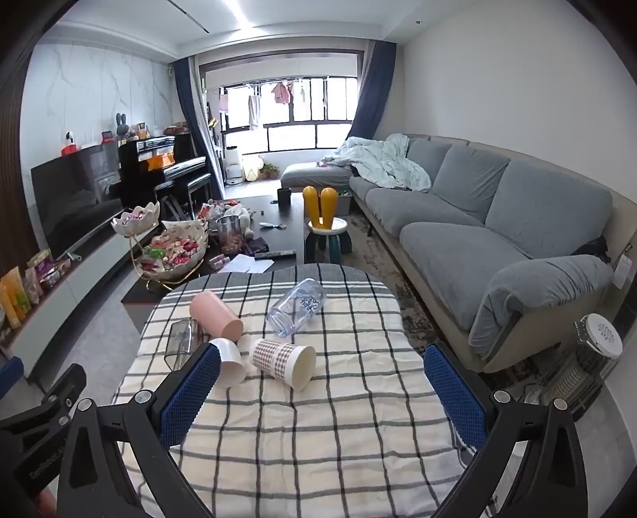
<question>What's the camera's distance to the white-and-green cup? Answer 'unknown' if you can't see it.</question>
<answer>unknown</answer>
<question>Work out which of the point at (424, 125) and the point at (329, 103) is closer to the camera.</question>
<answer>the point at (424, 125)</answer>
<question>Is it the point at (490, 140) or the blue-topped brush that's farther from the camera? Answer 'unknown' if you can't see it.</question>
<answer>unknown</answer>
